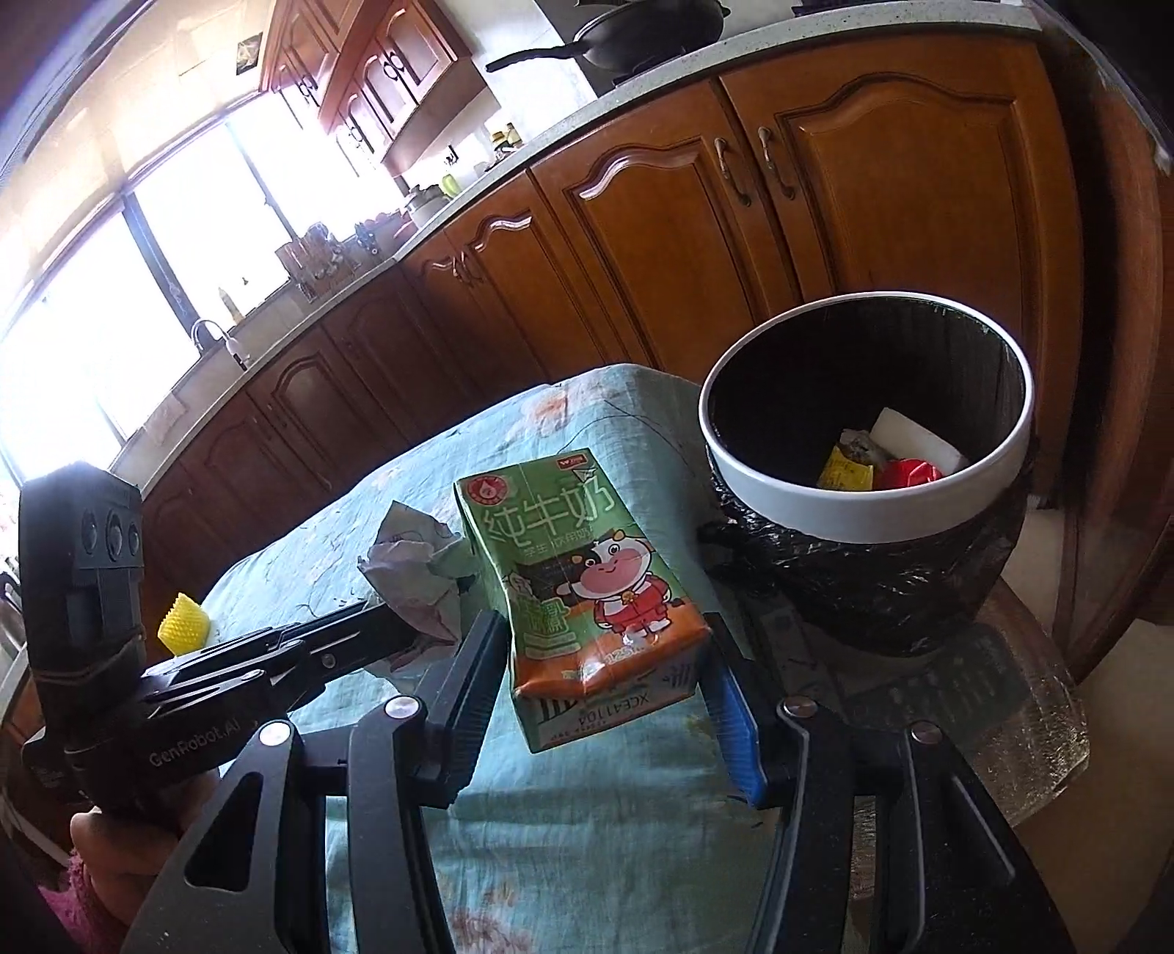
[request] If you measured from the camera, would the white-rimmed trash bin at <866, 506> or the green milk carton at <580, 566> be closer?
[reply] I'd say the green milk carton.
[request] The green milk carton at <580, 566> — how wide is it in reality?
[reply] About 3.7 cm across.
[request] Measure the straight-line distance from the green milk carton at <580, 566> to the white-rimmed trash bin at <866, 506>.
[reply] The distance is about 12.4 cm.
